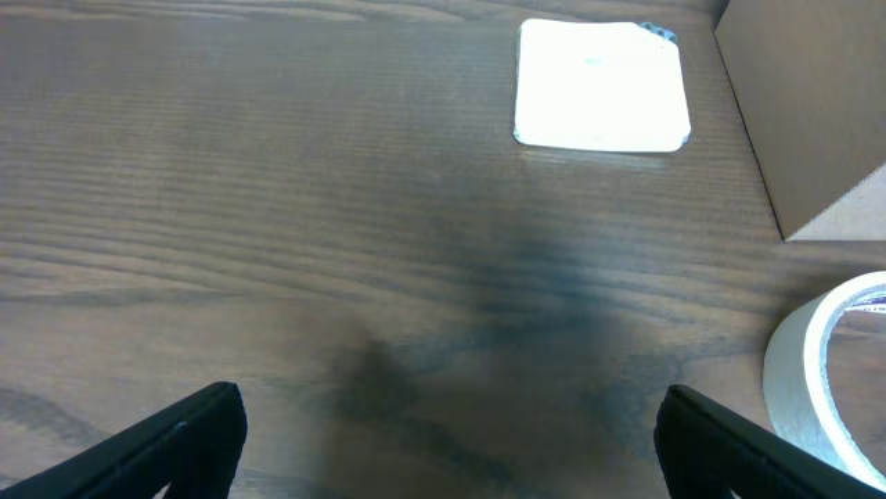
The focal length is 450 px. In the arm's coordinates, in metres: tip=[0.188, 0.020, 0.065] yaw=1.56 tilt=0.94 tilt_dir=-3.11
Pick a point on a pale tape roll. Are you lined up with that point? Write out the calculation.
Pale tape roll: at (800, 408)
Where the gripper would land if lowered straight down: (455, 441)
Gap right in the picture ≈ 0.112 m
Gap up in the picture ≈ 0.007 m
Picture right, in the arm's axes = (cos(yaw), sin(yaw)) = (cos(1.56), sin(1.56)) = (0.011, 1.000)
Picture up, in the arm's axes = (-sin(yaw), cos(yaw)) = (-1.000, 0.011)
Move = gap right × picture right + gap up × picture up = 0.112 × (0.011, 1.000) + 0.007 × (-1.000, 0.011) = (-0.006, 0.112) m
Goal = tip + move = (0.188, 0.020) + (-0.006, 0.112) = (0.182, 0.132) m
Length of the move = √((-0.006)² + 0.112²) = 0.112 m
Lined up (within 0.02 m)? 0.112 ≥ 0.02, so no
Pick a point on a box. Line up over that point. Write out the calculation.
Box: at (800, 46)
Where the gripper would land if lowered straight down: (455, 441)
Gap right in the picture ≈ 0.143 m
Gap up in the picture ≈ 0.145 m
Picture right, in the arm's axes = (cos(yaw), sin(yaw)) = (cos(1.56), sin(1.56)) = (0.011, 1.000)
Picture up, in the arm's axes = (-sin(yaw), cos(yaw)) = (-1.000, 0.011)
Move = gap right × picture right + gap up × picture up = 0.143 × (0.011, 1.000) + 0.145 × (-1.000, 0.011) = (-0.143, 0.145) m
Goal = tip + move = (0.188, 0.020) + (-0.143, 0.145) = (0.045, 0.165) m
Length of the move = √((-0.143)² + 0.145²) = 0.204 m
Lined up before the move (within 0.02 m)? 0.204 ≥ 0.02, so no
